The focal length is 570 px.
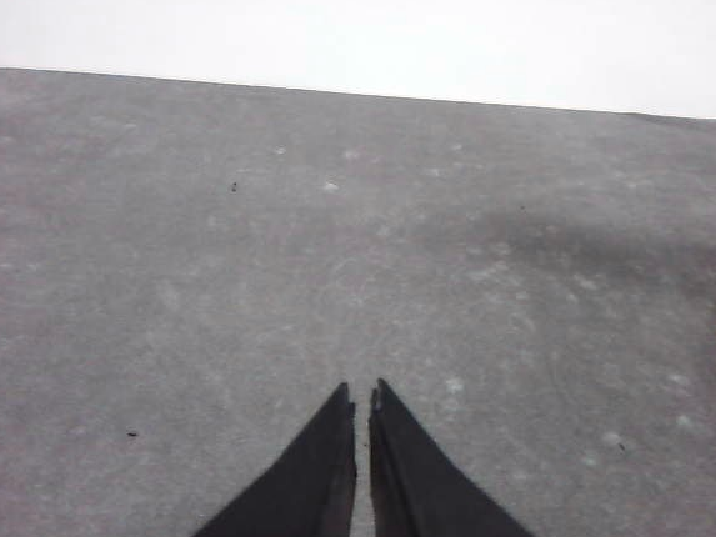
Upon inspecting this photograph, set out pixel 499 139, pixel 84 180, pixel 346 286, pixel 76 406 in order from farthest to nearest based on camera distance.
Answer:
pixel 499 139
pixel 84 180
pixel 346 286
pixel 76 406

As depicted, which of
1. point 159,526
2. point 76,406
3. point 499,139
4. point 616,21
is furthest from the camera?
point 616,21

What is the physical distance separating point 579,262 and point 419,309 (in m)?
0.14

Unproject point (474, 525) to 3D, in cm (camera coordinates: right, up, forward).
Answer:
(1.5, -3.4, 7.5)

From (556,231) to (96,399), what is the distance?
1.105 ft

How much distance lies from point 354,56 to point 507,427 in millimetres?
523

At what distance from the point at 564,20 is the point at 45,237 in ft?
1.92

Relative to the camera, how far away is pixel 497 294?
14.24 inches

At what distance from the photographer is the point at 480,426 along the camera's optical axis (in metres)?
0.27

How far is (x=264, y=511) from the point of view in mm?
78

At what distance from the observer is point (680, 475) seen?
254 millimetres

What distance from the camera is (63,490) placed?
0.23 metres

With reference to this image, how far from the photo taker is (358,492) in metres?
0.23

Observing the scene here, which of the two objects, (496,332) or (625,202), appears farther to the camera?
(625,202)

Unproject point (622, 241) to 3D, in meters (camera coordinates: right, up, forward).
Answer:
(0.203, 0.021, 0.435)

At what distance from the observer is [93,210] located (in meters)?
0.41

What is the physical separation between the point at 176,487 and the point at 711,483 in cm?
23.0

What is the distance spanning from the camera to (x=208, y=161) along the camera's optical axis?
49.6cm

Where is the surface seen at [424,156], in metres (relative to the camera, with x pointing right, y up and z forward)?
(0.064, 0.108, 0.548)

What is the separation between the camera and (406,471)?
0.290ft

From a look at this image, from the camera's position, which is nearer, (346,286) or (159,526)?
(159,526)

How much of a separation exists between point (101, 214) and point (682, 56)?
2.196 feet
